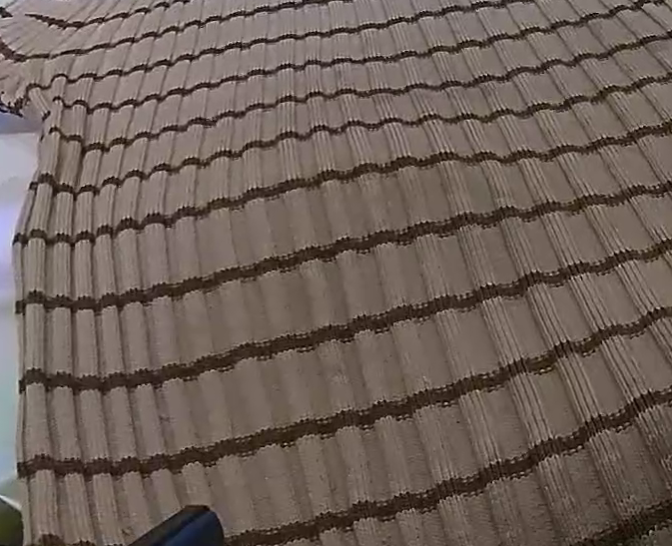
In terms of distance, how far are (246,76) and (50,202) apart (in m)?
0.095

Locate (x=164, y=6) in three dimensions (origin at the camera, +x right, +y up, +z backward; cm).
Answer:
(-8.7, 13.0, -34.3)

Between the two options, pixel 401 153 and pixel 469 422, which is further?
pixel 401 153

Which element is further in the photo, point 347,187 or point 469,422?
point 347,187

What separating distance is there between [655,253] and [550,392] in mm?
58

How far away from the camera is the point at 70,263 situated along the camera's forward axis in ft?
0.770

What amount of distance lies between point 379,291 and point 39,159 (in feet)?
0.468

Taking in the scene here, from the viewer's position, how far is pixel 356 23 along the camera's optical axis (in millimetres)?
309

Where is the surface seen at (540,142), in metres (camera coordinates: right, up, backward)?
(0.068, 0.045, -0.243)

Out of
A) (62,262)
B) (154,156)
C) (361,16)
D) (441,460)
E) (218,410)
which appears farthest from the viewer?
(361,16)

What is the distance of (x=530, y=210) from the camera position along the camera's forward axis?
0.221 metres

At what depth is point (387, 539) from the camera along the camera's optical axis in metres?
0.173

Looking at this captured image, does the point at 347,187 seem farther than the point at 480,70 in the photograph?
No

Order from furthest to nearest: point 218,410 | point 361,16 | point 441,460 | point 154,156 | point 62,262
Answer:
1. point 361,16
2. point 154,156
3. point 62,262
4. point 218,410
5. point 441,460

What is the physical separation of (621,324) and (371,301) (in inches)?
2.79

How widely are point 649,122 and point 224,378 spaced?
0.164 m

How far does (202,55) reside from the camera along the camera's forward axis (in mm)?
313

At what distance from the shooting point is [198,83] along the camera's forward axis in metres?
0.298

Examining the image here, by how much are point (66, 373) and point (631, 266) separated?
0.545 feet

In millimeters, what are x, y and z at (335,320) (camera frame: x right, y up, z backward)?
(0, -14, -213)

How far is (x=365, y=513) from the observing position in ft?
0.588

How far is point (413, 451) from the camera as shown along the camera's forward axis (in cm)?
18.5

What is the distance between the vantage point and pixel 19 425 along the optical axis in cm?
19.6
